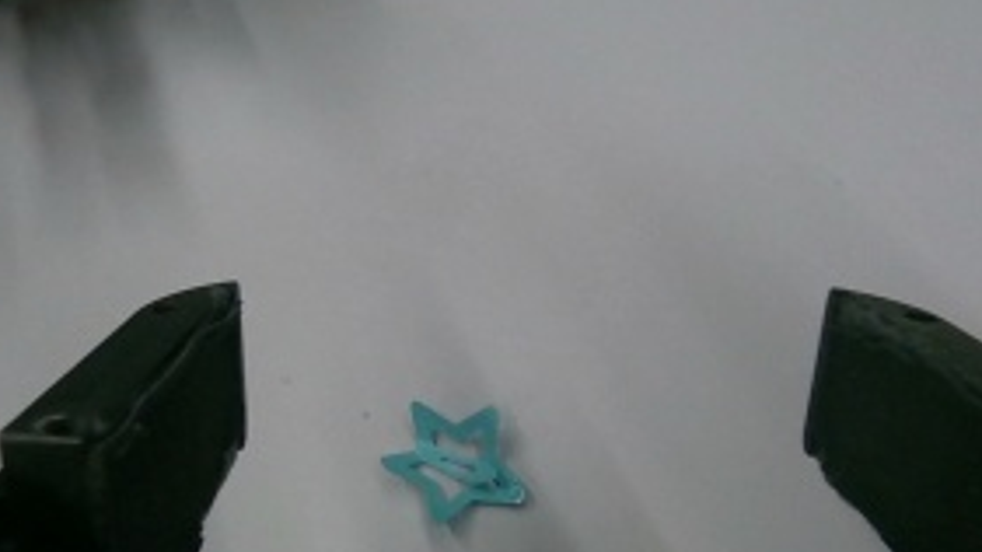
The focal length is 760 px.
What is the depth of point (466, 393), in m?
0.166
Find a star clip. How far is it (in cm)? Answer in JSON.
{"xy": [456, 466], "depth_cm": 15.6}
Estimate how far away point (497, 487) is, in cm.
15.1
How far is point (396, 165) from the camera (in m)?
0.213
